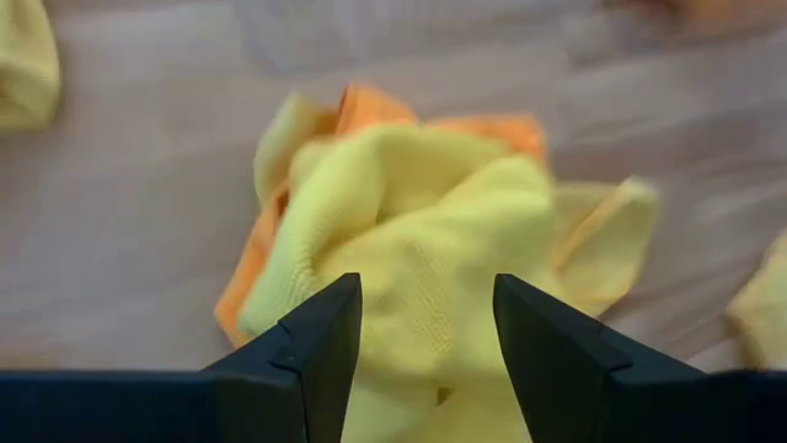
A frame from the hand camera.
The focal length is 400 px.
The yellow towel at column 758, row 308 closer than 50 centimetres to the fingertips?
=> yes
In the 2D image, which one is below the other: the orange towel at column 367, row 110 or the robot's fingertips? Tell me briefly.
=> The robot's fingertips appear below the orange towel at column 367, row 110 in the 2D image.
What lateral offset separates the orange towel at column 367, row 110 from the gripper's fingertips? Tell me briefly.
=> Close to 2.5 centimetres to the left.
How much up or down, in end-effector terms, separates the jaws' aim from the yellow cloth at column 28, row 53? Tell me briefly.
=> Around 6.8 centimetres up, I think.
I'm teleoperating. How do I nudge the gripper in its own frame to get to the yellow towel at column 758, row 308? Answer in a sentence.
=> You'd move 26.2 centimetres to the right, 10.5 centimetres down and 16.3 centimetres forward.
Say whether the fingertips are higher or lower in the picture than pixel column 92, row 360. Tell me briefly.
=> In the picture, the fingertips appear higher than pixel column 92, row 360.
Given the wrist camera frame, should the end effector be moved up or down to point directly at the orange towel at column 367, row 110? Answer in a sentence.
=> The answer is up.
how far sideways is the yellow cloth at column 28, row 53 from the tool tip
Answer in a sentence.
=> My estimate is 18.8 centimetres to the left.
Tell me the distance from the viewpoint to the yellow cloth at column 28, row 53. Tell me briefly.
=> Approximately 19.1 centimetres.
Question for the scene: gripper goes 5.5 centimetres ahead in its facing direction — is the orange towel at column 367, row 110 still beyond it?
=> yes
